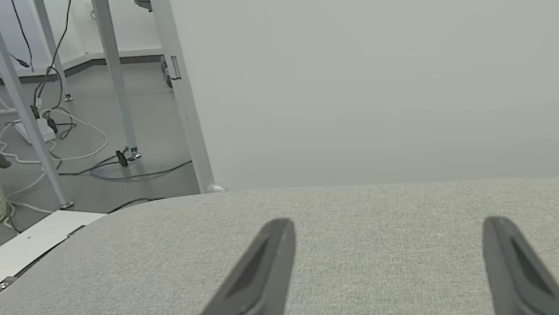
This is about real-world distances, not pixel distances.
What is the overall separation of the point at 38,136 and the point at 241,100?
88.3 cm

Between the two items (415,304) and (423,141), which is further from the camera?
(423,141)

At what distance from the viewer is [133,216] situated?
527mm

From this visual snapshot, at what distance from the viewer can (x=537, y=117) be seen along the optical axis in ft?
2.054

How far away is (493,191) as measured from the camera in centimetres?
42.2

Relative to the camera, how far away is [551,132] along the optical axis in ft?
2.059

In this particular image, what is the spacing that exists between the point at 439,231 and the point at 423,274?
0.061 meters

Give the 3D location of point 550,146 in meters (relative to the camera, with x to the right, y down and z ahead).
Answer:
(0.393, -0.019, 0.636)

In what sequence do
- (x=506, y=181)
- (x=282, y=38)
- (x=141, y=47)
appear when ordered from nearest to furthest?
(x=506, y=181) → (x=282, y=38) → (x=141, y=47)

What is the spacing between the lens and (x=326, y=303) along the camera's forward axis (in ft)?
1.025

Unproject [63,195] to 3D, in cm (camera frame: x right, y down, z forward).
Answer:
(-60.6, 11.2, 146.2)

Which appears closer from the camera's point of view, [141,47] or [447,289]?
[447,289]

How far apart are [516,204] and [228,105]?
48.1 centimetres

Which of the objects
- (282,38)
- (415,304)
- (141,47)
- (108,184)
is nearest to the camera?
(415,304)

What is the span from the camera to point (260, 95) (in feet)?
2.412

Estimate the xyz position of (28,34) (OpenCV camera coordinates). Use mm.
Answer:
(-1210, -595, 2602)

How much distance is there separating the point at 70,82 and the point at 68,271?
2836 mm

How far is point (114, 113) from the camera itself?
2282 millimetres

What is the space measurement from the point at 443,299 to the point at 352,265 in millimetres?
77

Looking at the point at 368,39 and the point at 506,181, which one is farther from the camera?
the point at 368,39

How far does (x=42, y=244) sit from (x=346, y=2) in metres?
0.669

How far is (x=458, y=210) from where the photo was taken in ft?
1.300

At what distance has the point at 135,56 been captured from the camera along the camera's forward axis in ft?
10.379
